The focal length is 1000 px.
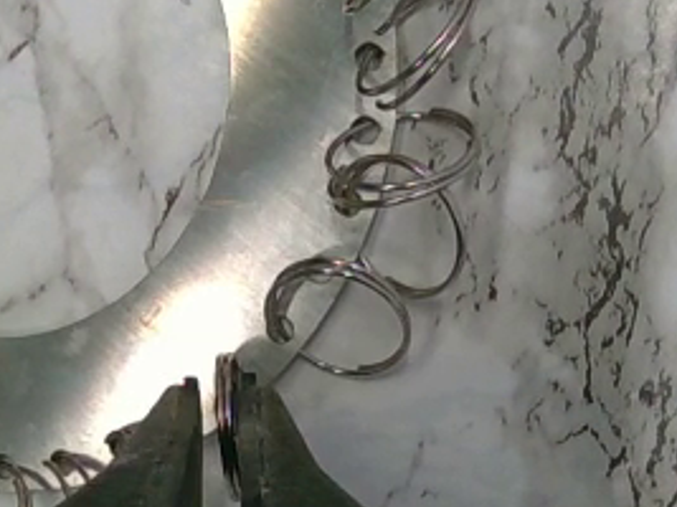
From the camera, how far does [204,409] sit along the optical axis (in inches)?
6.42

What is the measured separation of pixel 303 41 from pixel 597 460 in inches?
3.11

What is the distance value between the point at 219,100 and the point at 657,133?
68mm

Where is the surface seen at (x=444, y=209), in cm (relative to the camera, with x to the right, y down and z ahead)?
(1.6, -0.7, 15.6)

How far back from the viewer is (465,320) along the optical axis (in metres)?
0.156

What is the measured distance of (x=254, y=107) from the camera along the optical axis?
0.527 ft

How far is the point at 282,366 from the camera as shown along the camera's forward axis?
16.1cm

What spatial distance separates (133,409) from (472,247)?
0.062 meters

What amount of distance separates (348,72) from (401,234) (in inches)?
1.05

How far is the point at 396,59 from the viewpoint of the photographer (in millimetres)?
156

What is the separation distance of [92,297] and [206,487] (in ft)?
0.123

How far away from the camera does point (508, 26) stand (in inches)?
6.06

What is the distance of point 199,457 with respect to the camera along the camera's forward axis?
149 millimetres

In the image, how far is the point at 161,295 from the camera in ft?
0.538

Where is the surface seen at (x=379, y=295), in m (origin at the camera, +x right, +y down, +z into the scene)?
(0.006, 0.007, 0.158)

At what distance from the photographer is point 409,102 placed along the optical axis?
0.513ft

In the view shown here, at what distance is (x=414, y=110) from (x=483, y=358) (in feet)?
0.130

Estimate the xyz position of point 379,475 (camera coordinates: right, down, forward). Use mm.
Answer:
(6, 35, 159)
